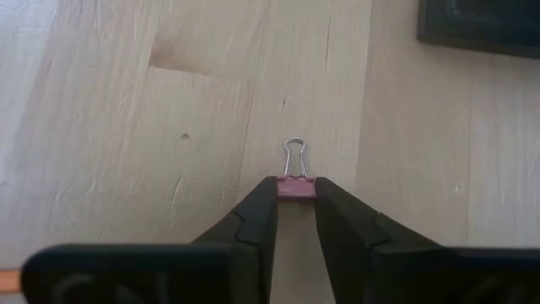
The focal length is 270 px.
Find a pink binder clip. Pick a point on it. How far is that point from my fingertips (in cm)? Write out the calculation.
Where the fingertips would meet: pixel (296, 197), depth ≈ 10.9 cm
Pink binder clip: pixel (295, 186), depth ≈ 10.3 cm
Ahead = object depth - fingertip depth = 10.3 - 10.9 = -0.6 cm
Right of the fingertips ≈ -0.1 cm
Down from the fingertips ≈ -0.5 cm
Straight-line distance = √(ahead² + right² + down²) = √((-0.6)² + (-0.1)² + (-0.5)²) = 0.8 cm
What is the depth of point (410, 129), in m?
0.112
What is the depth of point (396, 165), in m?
0.109
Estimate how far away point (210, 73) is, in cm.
11.4
